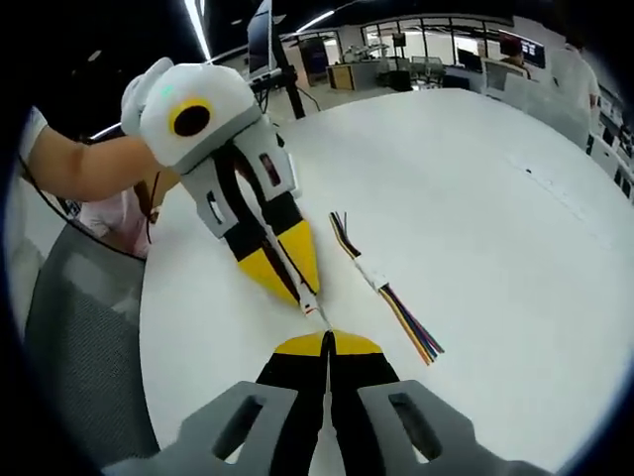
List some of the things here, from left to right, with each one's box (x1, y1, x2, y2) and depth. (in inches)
- multicolored wire bundle: [329, 212, 444, 365]; 4.5 in
- black office chair: [387, 70, 413, 92]; 128.1 in

